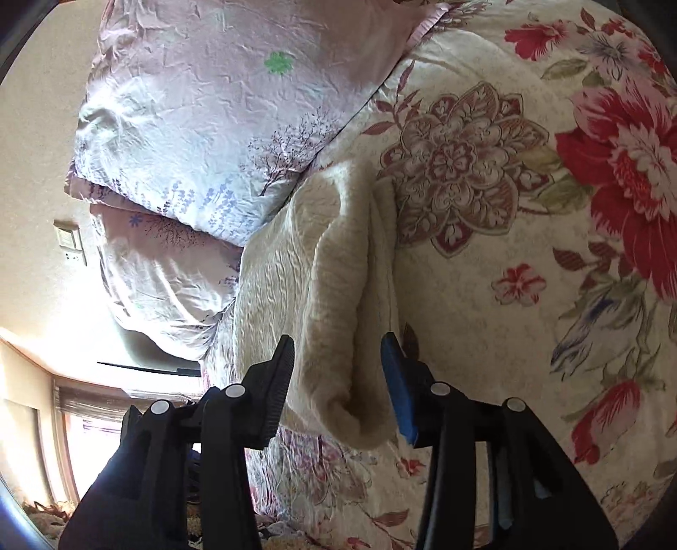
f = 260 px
What's the depth of pixel 466,379 in this frame, in millimetres? Leave out the unit.
Answer: 122
Depth check: which is nearer the camera, pixel 186,197 or pixel 130,262?
Answer: pixel 186,197
Find the depth of pixel 273,407. Give it in millimetres. Leave out the unit.
Answer: 80
